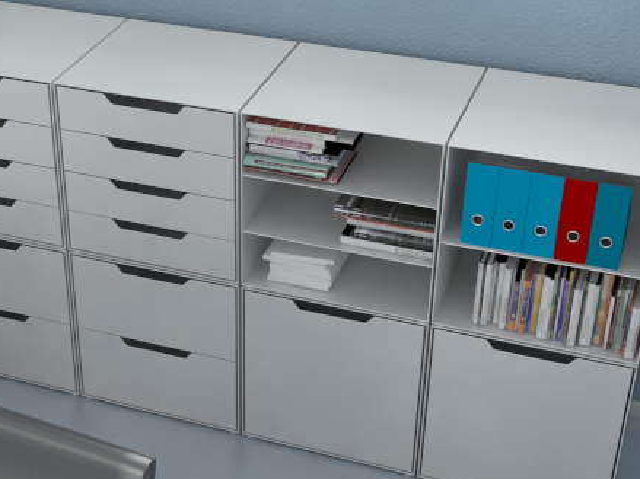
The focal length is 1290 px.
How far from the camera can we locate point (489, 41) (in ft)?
12.6

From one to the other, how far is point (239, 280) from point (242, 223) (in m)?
0.21

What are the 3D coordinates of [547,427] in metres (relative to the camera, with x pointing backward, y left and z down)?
(-3.75, -0.65, 0.54)

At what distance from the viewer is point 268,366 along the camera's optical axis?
3.96 metres

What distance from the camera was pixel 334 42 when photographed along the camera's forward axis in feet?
13.1

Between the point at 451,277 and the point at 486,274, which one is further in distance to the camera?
the point at 451,277

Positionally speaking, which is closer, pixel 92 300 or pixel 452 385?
pixel 452 385

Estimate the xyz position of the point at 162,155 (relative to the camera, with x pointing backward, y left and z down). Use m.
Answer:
(-3.92, 0.48, -0.26)

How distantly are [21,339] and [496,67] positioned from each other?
176 centimetres

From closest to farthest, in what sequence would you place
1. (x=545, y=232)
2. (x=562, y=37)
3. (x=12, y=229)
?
(x=545, y=232) < (x=562, y=37) < (x=12, y=229)

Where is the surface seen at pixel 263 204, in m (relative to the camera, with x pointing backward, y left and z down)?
(-3.88, 0.17, -0.10)

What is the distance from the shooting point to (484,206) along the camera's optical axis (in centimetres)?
348

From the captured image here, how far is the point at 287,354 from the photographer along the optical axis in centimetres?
392

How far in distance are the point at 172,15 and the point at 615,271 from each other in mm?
1609

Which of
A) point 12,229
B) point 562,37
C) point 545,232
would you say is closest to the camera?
point 545,232

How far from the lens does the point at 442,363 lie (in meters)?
3.75

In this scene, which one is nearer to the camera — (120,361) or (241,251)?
(241,251)

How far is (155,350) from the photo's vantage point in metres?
4.48

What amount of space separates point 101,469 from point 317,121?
4.16ft

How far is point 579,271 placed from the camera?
361cm

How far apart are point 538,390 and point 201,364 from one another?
1.04 m

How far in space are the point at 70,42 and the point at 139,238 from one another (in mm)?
642

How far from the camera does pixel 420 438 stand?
3.92 metres
